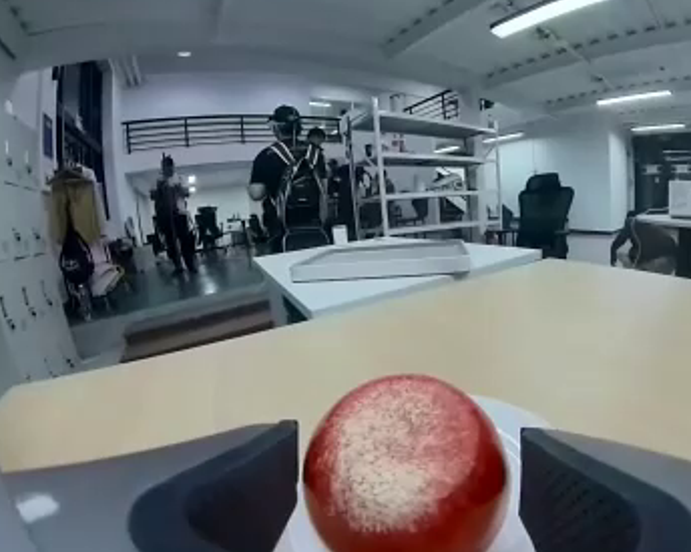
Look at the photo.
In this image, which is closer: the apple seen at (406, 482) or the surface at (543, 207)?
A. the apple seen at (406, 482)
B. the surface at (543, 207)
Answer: A. the apple seen at (406, 482)
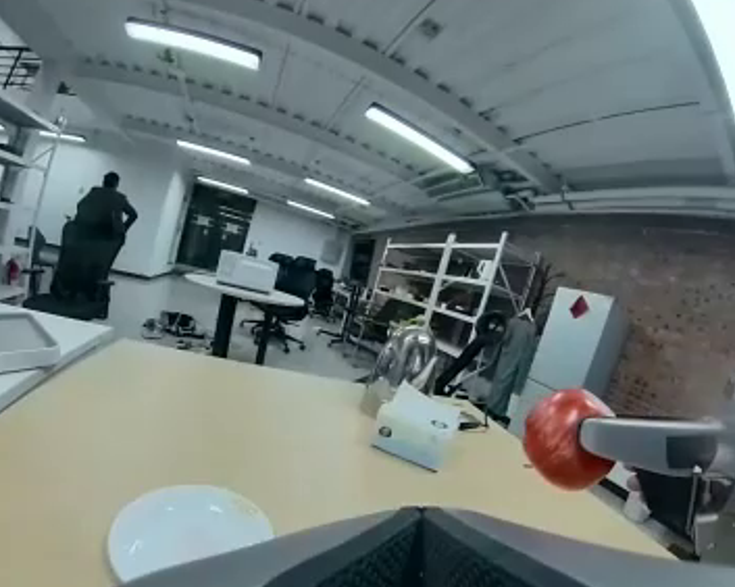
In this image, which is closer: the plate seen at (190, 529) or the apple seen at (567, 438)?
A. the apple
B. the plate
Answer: A. the apple
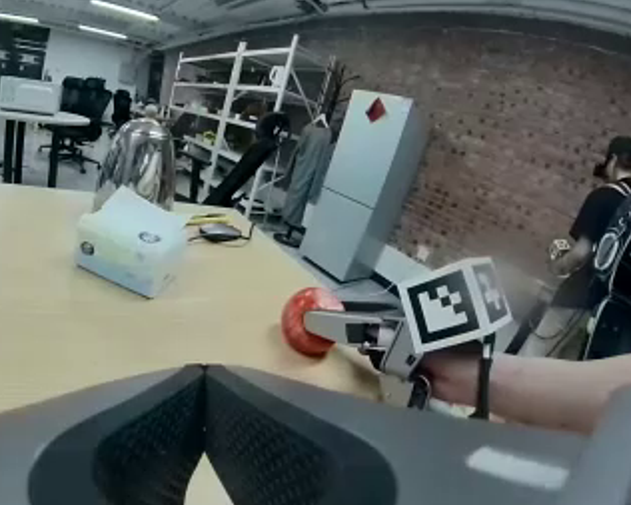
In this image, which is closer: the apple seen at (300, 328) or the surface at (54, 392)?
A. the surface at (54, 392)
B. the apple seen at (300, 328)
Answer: A. the surface at (54, 392)
